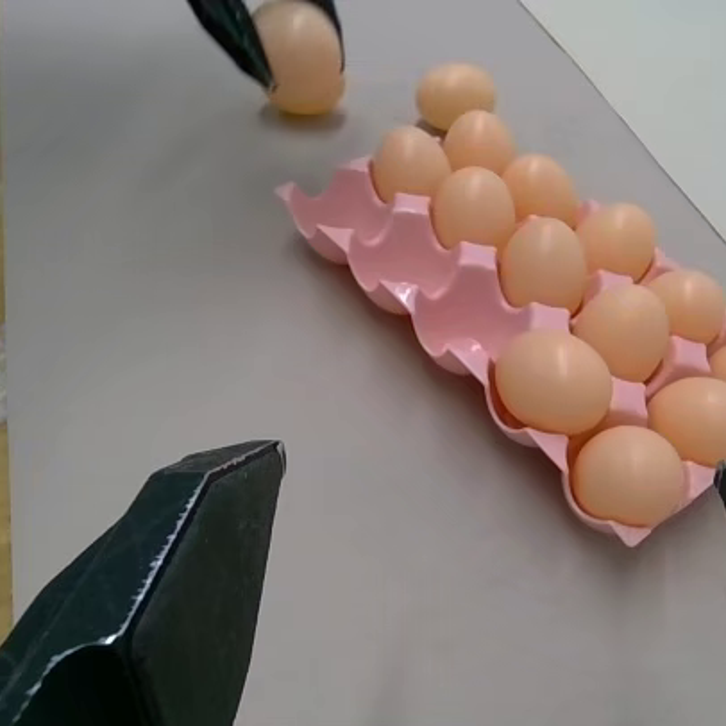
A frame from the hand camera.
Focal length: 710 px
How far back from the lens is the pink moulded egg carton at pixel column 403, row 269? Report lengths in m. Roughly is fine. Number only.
0.33
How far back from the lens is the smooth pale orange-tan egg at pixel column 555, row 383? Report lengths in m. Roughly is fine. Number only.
0.26
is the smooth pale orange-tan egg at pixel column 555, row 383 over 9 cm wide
no
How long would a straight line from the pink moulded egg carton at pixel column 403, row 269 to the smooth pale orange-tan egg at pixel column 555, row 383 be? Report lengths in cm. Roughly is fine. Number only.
10
